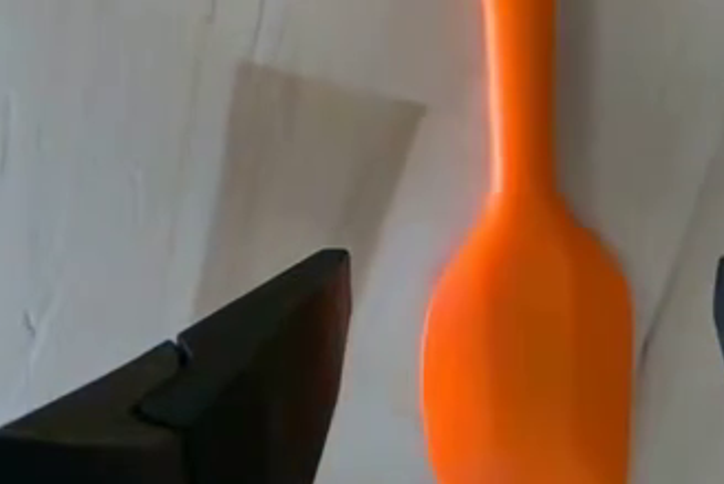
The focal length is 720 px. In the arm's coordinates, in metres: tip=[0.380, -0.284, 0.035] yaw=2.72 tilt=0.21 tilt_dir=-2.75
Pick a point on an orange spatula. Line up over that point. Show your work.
Orange spatula: at (522, 348)
Going straight down, the gripper lands at: (512, 267)
Error right in the picture ≈ 0.001 m
Error up in the picture ≈ -0.015 m
Picture right, in the arm's axes = (cos(yaw), sin(yaw)) = (cos(2.72), sin(2.72)) = (-0.912, 0.409)
Picture up, in the arm's axes = (-sin(yaw), cos(yaw)) = (-0.409, -0.912)
Move = error right * picture right + error up * picture up = 0.001 * (-0.912, 0.409) + (-0.015) * (-0.409, -0.912) = (0.005, 0.014) m
Target = tip + move = (0.380, -0.284) + (0.005, 0.014) = (0.385, -0.270) m
Length of the move = sqrt(0.005^2 + 0.014^2) = 0.015 m
Lined up before moving (within 0.02 m)? 0.015 < 0.02, so yes
